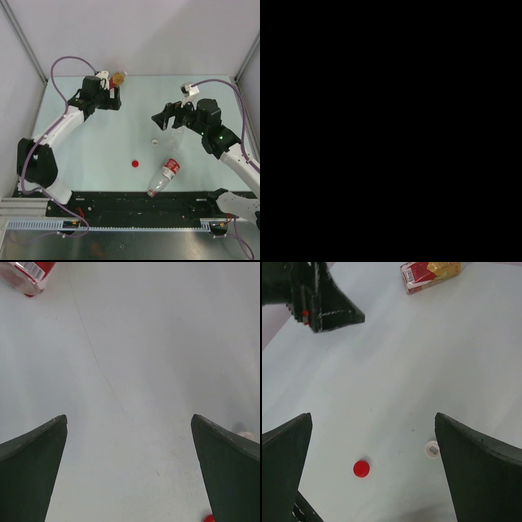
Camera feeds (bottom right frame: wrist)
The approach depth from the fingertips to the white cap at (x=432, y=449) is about 8.6 cm.
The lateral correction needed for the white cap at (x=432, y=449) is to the right.
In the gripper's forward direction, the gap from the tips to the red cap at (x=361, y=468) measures 6.9 cm.
